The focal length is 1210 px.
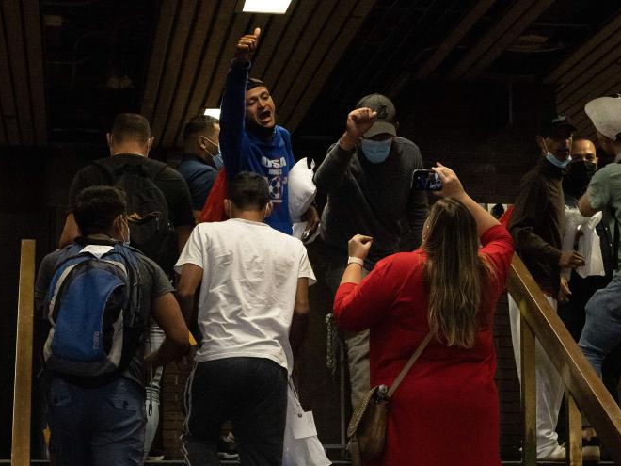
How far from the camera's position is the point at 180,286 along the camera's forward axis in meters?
4.66

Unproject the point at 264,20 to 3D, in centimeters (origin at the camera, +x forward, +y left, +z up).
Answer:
(866, 33, 152)

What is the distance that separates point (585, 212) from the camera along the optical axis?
6.24m

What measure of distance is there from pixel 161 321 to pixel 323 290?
7.14 metres

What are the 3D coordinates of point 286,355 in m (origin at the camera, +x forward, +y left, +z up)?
(4.75, 0.09, -0.48)

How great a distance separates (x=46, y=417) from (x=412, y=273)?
1.40 metres

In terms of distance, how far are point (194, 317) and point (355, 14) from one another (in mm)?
4225

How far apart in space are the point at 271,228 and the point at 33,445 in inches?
255

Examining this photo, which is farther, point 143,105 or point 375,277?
point 143,105

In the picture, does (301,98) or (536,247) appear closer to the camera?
(536,247)

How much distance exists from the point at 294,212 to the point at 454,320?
5.21 feet

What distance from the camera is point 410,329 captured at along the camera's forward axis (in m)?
4.21

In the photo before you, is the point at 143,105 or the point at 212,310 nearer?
the point at 212,310

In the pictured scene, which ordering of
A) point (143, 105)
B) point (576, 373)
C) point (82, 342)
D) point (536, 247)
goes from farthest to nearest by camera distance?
point (143, 105) → point (536, 247) → point (576, 373) → point (82, 342)

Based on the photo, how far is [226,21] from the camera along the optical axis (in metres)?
8.57

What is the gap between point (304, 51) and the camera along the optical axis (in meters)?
9.34

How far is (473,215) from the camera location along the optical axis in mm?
4632

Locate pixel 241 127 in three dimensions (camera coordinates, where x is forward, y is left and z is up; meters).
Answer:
(5.22, 0.30, 0.46)

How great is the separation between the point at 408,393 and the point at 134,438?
0.98 meters

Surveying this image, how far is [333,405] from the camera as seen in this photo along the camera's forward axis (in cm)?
1093

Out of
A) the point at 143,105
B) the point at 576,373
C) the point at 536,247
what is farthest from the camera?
the point at 143,105

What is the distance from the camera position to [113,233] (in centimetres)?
453

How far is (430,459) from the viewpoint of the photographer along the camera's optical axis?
161 inches
